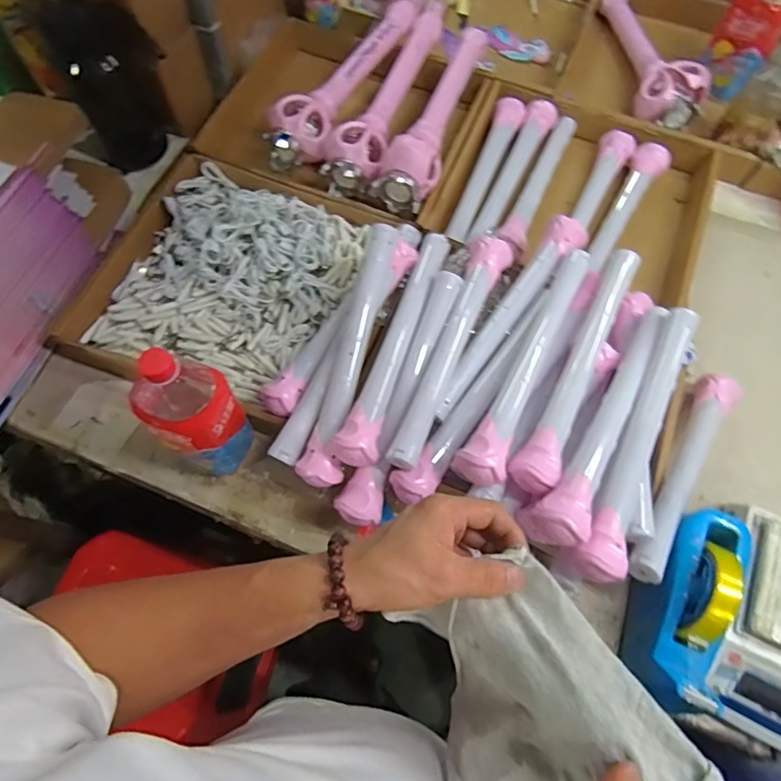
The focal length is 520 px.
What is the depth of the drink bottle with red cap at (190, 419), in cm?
56.1
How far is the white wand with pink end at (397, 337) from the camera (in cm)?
61.8
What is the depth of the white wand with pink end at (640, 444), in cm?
54.5
